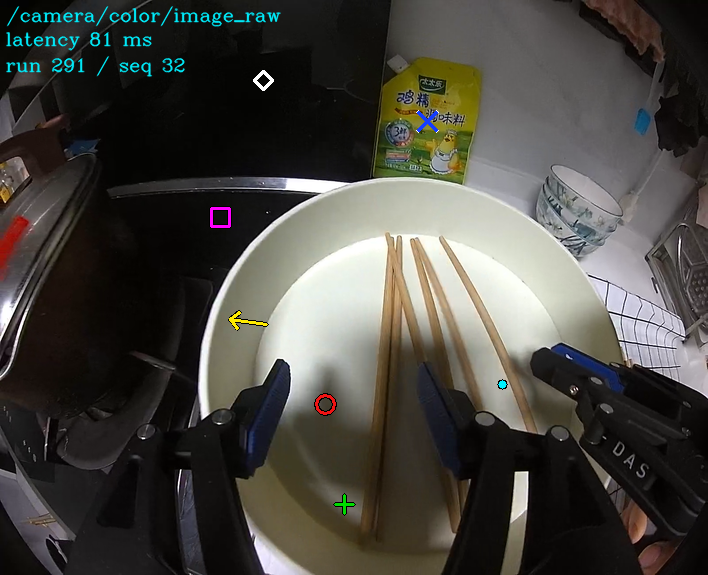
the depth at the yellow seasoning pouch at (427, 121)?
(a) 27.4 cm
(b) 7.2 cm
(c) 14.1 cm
(a) 27.4 cm

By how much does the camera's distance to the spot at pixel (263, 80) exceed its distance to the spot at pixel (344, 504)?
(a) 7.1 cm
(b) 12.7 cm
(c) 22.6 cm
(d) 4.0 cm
(a) 7.1 cm

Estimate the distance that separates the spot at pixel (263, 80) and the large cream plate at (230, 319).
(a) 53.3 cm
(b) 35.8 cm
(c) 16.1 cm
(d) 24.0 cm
(d) 24.0 cm

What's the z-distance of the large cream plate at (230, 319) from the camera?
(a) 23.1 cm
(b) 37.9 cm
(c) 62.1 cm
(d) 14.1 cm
(d) 14.1 cm

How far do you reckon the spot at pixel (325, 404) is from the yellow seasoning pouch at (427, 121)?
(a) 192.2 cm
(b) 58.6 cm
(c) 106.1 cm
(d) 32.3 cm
(d) 32.3 cm

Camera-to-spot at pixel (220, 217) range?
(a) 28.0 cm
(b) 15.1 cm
(a) 28.0 cm

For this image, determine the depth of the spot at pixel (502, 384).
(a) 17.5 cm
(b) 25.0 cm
(a) 17.5 cm

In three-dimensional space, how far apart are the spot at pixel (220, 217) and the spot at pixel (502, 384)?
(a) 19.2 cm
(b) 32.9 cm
(b) 32.9 cm

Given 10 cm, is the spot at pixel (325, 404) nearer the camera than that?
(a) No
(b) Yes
(a) No

